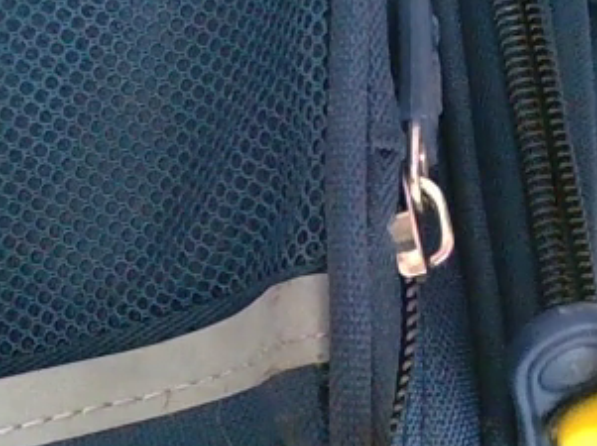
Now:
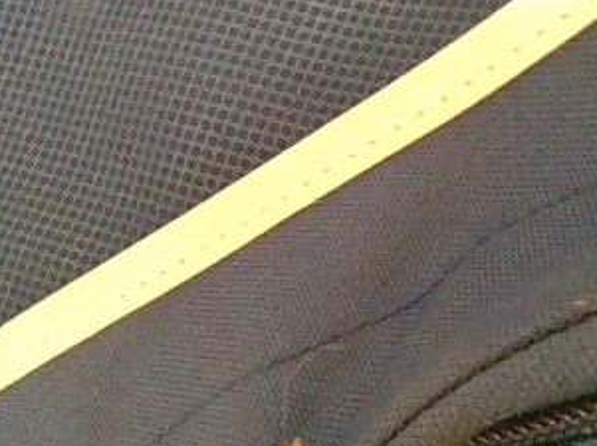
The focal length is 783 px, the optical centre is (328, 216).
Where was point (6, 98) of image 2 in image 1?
out of view
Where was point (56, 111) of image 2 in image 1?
out of view
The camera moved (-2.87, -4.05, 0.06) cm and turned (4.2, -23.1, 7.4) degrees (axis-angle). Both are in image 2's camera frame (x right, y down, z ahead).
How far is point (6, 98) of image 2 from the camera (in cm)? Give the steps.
In image 1: out of view, so can't triangulate
Depth by eye ≈ 11.7 cm
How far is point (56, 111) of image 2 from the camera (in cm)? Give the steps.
In image 1: out of view, so can't triangulate
Depth by eye ≈ 11.6 cm
